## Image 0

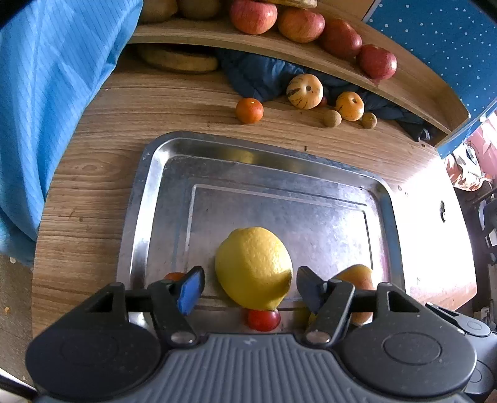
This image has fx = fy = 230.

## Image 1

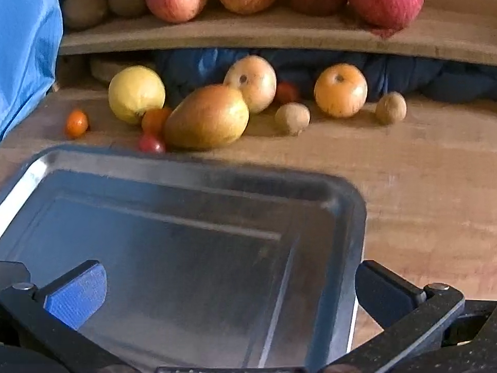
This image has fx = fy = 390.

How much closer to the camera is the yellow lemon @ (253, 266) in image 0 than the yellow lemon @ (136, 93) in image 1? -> 20.2 centimetres
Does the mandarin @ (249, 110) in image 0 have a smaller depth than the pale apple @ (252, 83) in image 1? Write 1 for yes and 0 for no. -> 1
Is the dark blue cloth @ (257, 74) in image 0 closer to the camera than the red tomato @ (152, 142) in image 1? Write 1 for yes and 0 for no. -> 1
